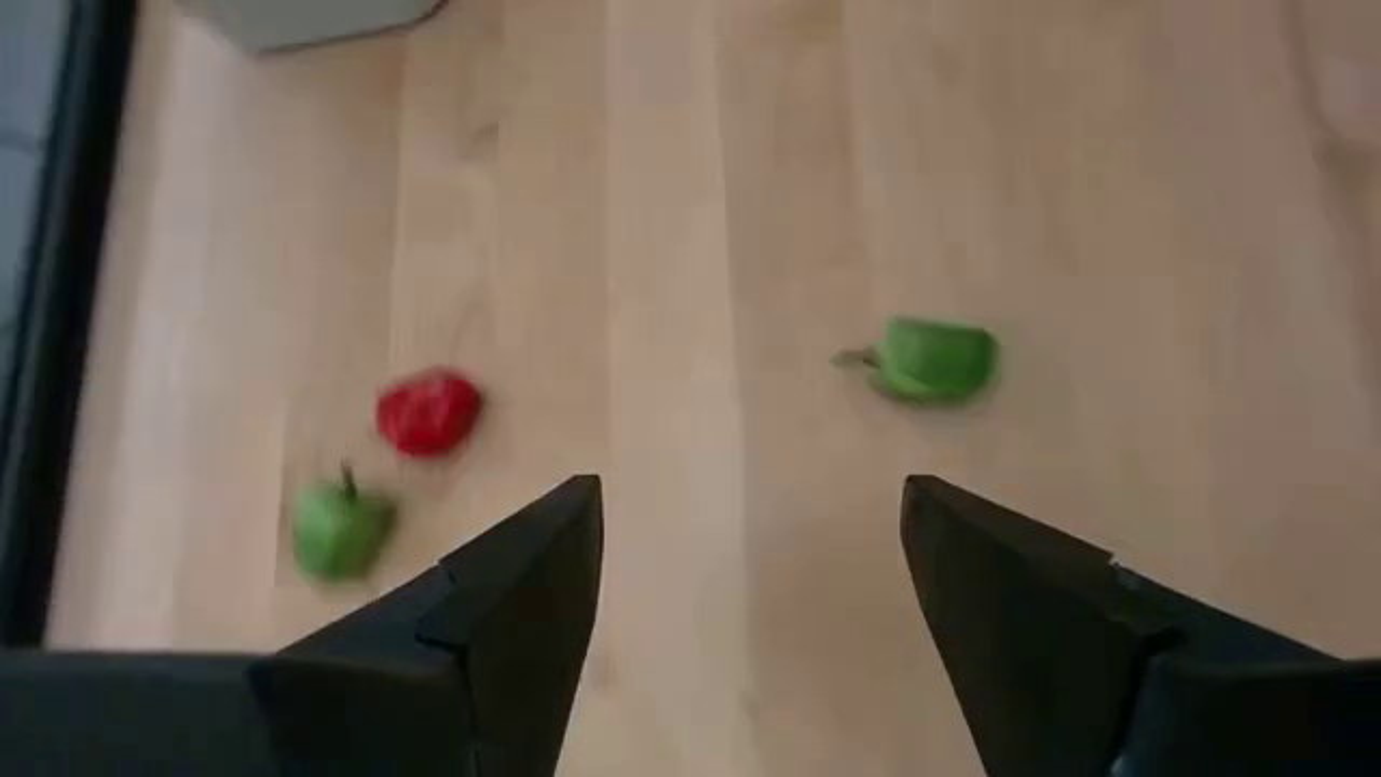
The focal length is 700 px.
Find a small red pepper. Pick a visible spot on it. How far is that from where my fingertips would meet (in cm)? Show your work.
Where the fingertips would meet: at (761, 519), depth ≈ 11.0 cm
Small red pepper: at (428, 402), depth ≈ 25.1 cm
Ahead = object depth - fingertip depth = 25.1 - 11.0 = 14.1 cm
Right of the fingertips ≈ -10.7 cm
Down from the fingertips ≈ -1.7 cm
Straight-line distance = sqrt(ahead^2 + right^2 + down^2) = sqrt(14.1^2 + (-10.7)^2 + (-1.7)^2) = 17.8 cm
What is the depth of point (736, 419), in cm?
24.3
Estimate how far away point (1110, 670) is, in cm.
6.3
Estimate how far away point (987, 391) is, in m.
0.225
